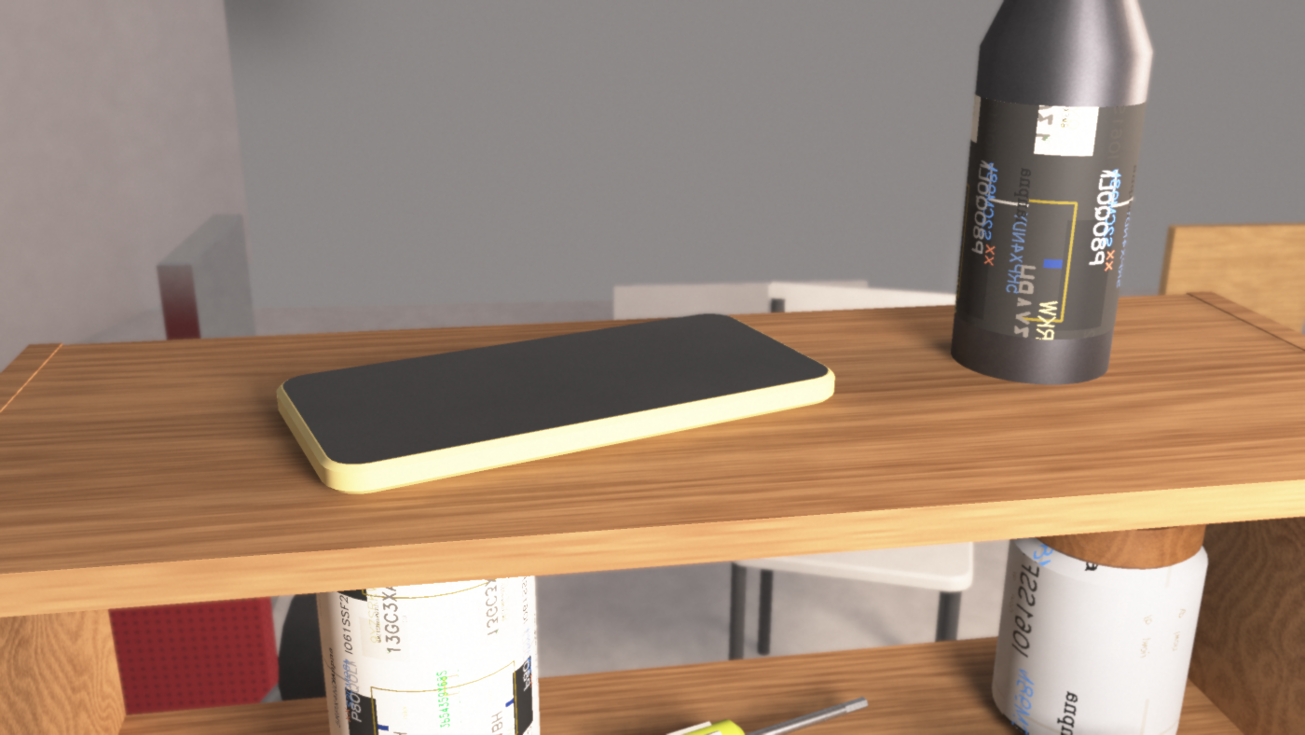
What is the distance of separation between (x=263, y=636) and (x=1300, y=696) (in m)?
2.120

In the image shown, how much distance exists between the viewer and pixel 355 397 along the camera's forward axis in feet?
1.128

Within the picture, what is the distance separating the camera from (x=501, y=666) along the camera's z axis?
35.7 centimetres

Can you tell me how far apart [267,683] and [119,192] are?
10.420 ft

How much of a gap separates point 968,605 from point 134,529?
2.784 m

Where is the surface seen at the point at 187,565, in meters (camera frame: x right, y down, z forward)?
(-0.105, 0.045, 0.272)

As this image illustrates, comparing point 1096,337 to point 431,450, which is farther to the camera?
point 1096,337

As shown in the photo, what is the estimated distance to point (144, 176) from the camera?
498.3 centimetres

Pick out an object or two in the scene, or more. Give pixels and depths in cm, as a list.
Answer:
- jar [1099, 630]: 41.6 cm

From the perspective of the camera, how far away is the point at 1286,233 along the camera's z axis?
3.109 metres

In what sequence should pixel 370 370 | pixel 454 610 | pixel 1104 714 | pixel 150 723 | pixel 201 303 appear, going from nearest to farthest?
pixel 454 610 → pixel 370 370 → pixel 1104 714 → pixel 150 723 → pixel 201 303

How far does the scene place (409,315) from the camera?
5.017m

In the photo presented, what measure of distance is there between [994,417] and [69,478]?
0.255m

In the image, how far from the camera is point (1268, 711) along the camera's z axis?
1.445 feet

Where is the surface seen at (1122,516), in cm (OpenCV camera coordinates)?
(12.1, 3.8, 30.9)

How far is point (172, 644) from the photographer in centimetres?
226.0

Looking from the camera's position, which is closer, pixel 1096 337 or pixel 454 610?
pixel 454 610

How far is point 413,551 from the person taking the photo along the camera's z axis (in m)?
0.280
